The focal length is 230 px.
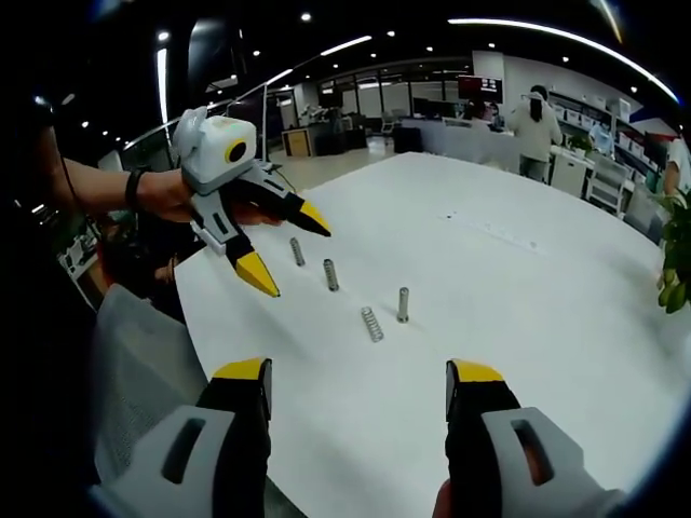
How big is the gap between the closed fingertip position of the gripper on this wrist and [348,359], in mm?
157

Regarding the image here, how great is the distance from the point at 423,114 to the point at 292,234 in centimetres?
528.5

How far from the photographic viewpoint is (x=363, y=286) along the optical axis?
1.217ft

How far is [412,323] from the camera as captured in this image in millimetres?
303

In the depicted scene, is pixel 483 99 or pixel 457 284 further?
pixel 483 99

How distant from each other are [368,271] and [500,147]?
46.26 inches

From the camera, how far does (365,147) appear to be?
15.639 ft

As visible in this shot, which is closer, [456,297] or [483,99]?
[456,297]

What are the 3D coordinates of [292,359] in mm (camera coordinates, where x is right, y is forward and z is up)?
(-83, 277, -128)

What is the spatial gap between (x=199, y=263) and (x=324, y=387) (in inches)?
18.71

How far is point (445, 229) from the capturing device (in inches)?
18.69

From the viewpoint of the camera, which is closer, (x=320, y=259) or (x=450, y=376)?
(x=450, y=376)

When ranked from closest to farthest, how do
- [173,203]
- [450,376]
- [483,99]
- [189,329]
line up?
[450,376] → [173,203] → [189,329] → [483,99]

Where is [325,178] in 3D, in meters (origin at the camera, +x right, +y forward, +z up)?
(-0.442, 3.309, 1.304)

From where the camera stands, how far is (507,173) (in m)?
0.785

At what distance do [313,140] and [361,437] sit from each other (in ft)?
17.087

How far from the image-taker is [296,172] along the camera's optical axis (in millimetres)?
3948

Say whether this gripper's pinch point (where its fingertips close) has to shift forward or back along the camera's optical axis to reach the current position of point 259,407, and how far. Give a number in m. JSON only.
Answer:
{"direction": "back", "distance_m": 0.058}

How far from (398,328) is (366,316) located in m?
0.049

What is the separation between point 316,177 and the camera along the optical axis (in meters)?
3.437

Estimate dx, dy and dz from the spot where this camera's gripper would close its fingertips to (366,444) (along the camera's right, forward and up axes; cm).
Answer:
(0.9, 5.9, -12.6)

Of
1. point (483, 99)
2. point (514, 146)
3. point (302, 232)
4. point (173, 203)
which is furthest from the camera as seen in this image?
point (483, 99)

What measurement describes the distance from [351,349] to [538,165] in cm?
270.1

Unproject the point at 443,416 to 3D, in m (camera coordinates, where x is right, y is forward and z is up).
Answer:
(0.096, 0.195, -0.166)

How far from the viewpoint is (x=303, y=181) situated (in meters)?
3.349

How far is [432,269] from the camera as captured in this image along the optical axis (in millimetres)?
382

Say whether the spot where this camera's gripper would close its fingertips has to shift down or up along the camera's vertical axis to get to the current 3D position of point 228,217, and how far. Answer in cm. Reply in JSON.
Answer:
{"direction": "up", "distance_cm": 10.7}
